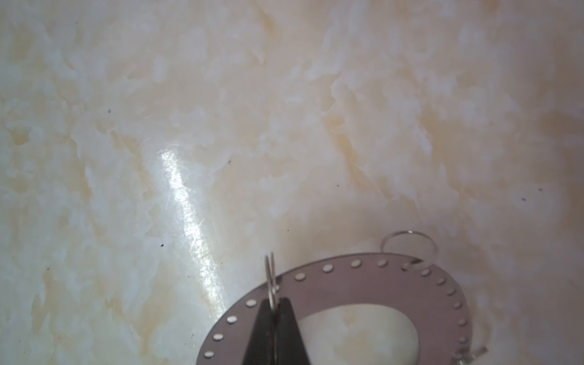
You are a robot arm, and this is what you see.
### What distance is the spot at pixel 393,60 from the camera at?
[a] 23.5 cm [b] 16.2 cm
b

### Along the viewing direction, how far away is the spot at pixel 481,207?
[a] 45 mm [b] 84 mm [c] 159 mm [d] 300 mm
c

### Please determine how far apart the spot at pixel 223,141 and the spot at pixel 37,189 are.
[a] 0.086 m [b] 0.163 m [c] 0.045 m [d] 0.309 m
b

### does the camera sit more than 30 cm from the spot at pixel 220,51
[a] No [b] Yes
a

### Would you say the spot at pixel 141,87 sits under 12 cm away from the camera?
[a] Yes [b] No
b

